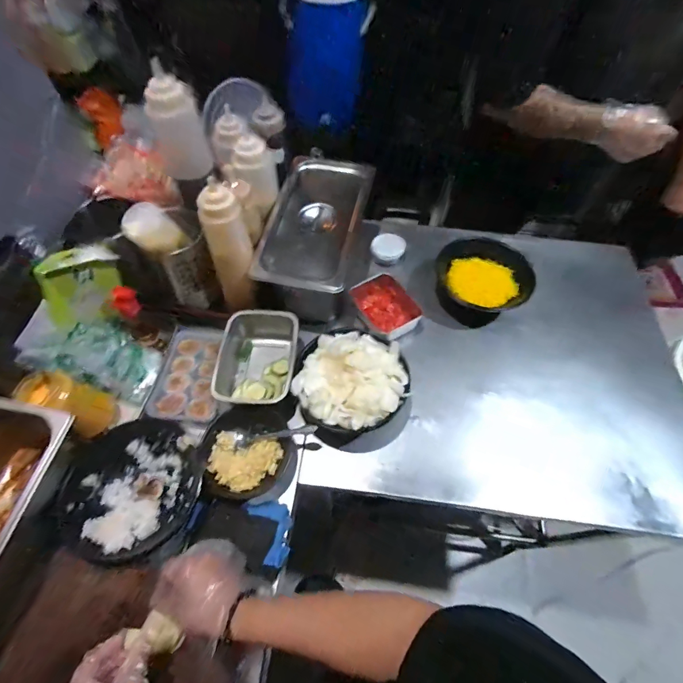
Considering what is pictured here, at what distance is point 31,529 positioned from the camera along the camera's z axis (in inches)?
20.11

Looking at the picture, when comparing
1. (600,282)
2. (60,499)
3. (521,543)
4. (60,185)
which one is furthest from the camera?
(521,543)

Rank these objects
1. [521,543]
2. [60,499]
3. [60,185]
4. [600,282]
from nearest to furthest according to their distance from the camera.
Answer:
[60,499]
[60,185]
[600,282]
[521,543]

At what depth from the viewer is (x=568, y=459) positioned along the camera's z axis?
67.2 cm

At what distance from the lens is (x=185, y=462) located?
23.30 inches

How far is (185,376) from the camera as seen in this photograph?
0.673 meters

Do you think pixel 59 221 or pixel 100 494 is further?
pixel 59 221

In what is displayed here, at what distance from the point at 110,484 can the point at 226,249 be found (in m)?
0.413

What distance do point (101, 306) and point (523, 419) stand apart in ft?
2.576

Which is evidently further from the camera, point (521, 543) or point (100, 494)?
point (521, 543)

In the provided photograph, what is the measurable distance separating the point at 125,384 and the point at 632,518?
0.889 metres

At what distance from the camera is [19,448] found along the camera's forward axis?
0.603m

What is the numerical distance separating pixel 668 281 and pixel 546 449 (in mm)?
1670

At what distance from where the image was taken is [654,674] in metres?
1.179

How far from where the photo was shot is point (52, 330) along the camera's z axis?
1.865 ft

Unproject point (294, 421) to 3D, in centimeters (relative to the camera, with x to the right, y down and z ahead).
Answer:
(-8.2, 14.0, 64.9)

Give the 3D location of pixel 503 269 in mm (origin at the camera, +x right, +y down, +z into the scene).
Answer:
(355, -158, 815)

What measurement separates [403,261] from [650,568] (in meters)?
1.361

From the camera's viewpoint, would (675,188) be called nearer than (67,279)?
No

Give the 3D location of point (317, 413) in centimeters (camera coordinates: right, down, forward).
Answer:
(-3.9, 11.5, 59.4)

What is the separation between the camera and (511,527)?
3.856 ft

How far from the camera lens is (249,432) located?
0.620 metres

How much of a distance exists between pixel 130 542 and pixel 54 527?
106 millimetres
